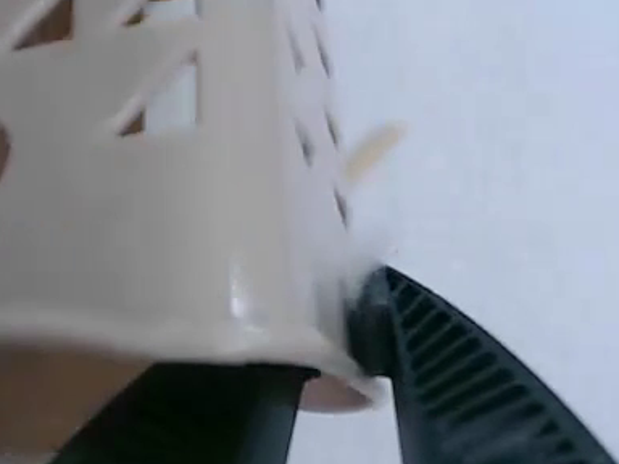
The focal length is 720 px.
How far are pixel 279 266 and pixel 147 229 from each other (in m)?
0.016

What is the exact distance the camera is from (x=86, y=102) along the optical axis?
0.093 meters

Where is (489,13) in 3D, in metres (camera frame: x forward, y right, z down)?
(0.258, 0.066, -0.080)

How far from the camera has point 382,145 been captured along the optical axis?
0.235 metres

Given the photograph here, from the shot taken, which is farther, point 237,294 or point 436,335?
point 436,335

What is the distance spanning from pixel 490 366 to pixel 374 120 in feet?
0.470

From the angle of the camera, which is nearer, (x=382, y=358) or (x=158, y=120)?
(x=158, y=120)

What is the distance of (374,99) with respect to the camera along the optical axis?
240 millimetres

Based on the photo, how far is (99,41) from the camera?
96 mm

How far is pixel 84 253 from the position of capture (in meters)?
0.086

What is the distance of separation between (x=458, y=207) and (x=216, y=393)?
15.1cm

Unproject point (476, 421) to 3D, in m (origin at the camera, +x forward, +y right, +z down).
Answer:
(0.094, 0.022, 0.025)

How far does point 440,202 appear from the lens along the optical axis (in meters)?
0.234

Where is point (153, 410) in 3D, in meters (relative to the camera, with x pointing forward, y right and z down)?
(0.097, -0.020, 0.023)

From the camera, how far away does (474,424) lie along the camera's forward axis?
0.094 meters

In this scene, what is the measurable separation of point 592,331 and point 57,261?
7.52 inches

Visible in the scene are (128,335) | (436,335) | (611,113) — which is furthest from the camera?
(611,113)

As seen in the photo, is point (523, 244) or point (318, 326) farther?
point (523, 244)

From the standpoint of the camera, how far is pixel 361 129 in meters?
0.236

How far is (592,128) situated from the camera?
0.830 feet

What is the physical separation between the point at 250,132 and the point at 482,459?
0.161 feet

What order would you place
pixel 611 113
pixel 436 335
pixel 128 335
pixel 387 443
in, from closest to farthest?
pixel 128 335 → pixel 436 335 → pixel 387 443 → pixel 611 113

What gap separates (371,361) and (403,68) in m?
0.148
